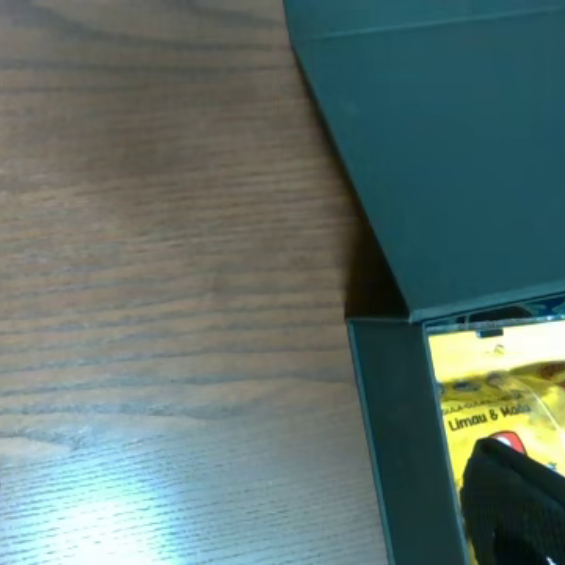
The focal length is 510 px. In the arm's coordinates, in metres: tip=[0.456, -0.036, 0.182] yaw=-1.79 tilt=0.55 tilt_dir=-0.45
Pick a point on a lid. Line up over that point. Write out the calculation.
Lid: at (532, 164)
Going straight down, the gripper lands at: (177, 370)
Error right in the image: about 0.173 m
Error up in the image: about 0.106 m
Image right, in the arm's axes = (cos(yaw), sin(yaw)) = (cos(-1.79), sin(-1.79)) = (-0.217, -0.976)
Image up, in the arm's axes = (-sin(yaw), cos(yaw)) = (0.976, -0.217)
Move = error right * image right + error up * image up = 0.173 * (-0.217, -0.976) + 0.106 * (0.976, -0.217) = (0.066, -0.192) m
New position = tip + move = (0.456, -0.036) + (0.066, -0.192) = (0.522, -0.228) m
Distance to move = sqrt(0.066^2 + (-0.192)^2) = 0.203 m
Already lined up (within 0.02 m)? 0.203 >= 0.02, so no
